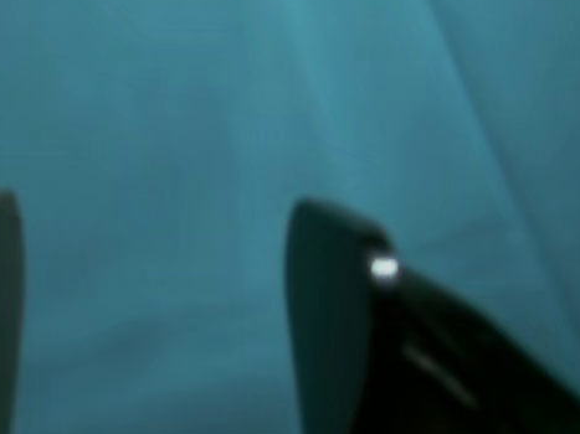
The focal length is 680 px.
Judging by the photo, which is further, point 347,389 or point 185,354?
point 185,354

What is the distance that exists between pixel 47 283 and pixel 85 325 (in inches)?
0.85

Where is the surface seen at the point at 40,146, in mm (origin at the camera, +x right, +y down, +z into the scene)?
(-97, -28, 255)

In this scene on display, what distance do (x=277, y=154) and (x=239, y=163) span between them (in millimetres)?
15

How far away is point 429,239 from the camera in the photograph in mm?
262

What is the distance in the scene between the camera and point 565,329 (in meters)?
0.258

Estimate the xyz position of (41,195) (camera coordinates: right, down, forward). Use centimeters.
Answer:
(-9.5, -0.9, 25.0)

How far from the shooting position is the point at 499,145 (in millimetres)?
274

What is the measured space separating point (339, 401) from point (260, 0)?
214 mm

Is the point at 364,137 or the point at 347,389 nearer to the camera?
the point at 347,389

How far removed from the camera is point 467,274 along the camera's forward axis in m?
0.260

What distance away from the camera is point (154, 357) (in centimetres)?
23.6

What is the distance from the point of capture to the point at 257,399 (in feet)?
0.774

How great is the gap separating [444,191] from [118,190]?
12.0cm

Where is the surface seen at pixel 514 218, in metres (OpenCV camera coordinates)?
(0.078, 0.002, 0.267)

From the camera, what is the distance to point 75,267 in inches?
9.55

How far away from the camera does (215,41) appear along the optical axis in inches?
10.77

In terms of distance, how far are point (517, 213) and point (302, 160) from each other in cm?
7.9

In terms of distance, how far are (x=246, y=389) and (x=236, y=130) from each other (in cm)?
9.8

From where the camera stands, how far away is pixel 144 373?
233mm
